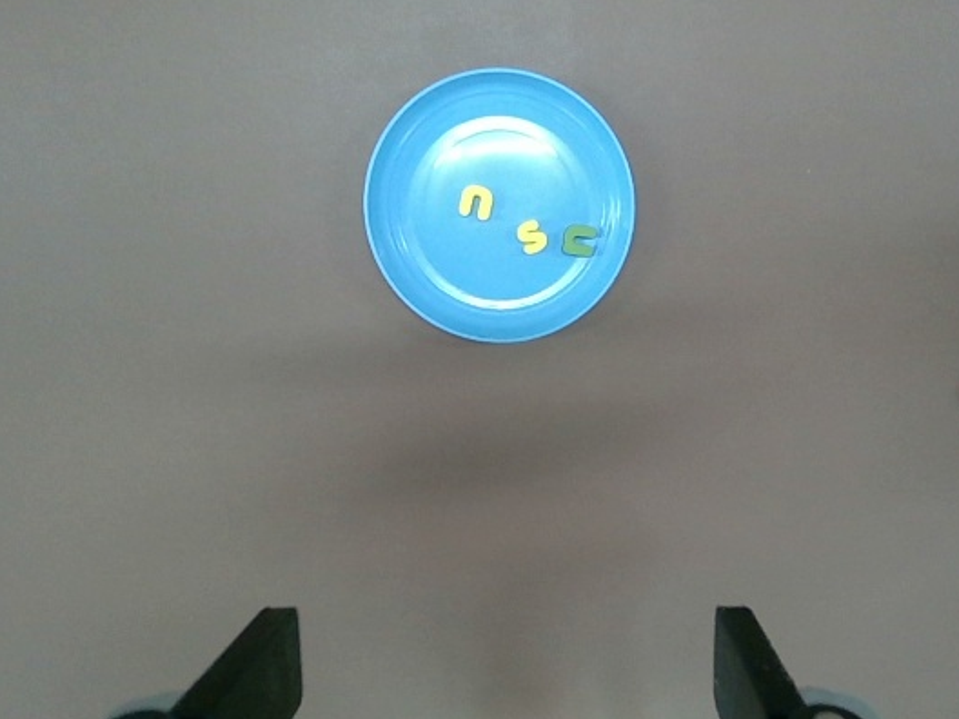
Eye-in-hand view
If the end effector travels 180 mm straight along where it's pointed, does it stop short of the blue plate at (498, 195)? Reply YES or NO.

YES.

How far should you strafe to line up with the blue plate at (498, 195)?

Left 32 mm.

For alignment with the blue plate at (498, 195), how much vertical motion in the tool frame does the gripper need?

Up 151 mm.

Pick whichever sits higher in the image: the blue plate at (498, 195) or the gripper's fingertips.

The blue plate at (498, 195).

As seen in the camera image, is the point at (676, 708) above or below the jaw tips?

Below.

